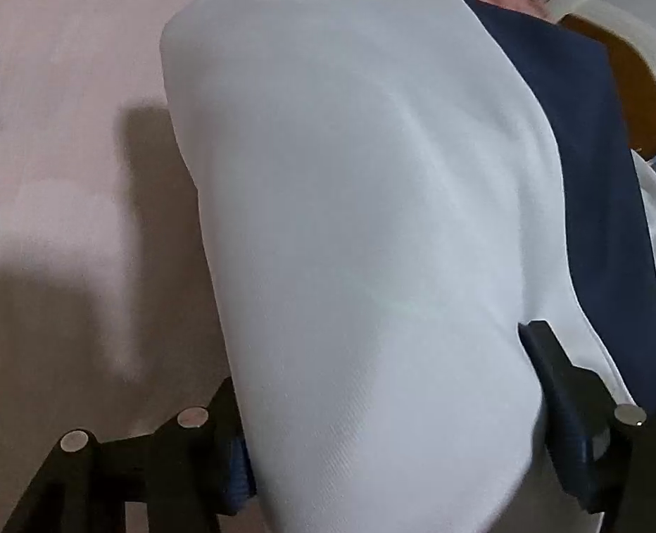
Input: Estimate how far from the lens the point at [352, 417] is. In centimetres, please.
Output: 8.3
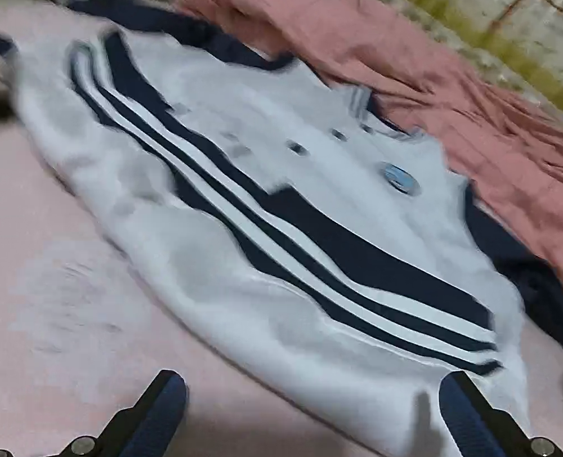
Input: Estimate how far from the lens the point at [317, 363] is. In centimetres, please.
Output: 13.7
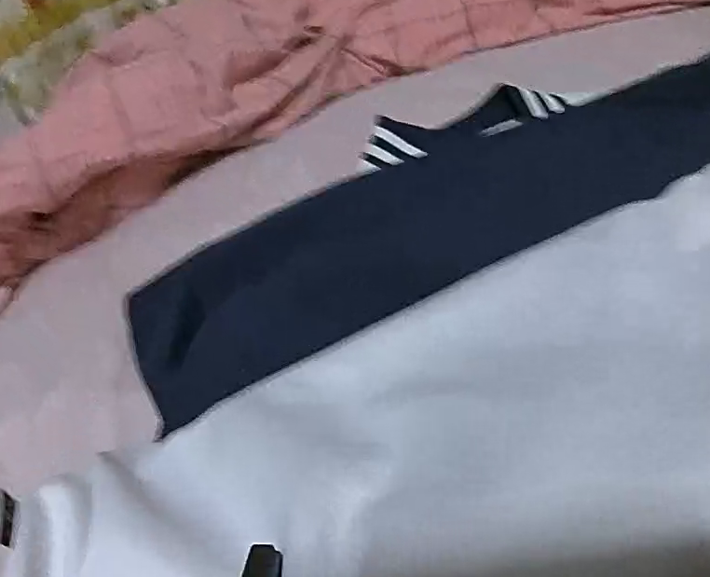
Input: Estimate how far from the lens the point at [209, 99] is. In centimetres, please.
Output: 70.5
